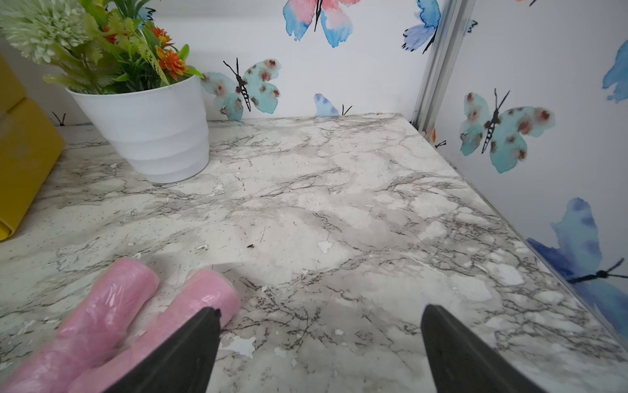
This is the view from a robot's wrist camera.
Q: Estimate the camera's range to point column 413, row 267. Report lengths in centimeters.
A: 21.6 cm.
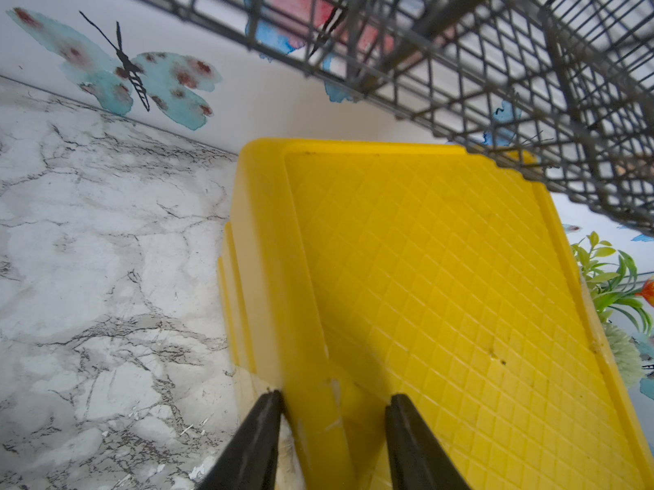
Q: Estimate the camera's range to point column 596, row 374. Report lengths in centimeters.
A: 14.3 cm.
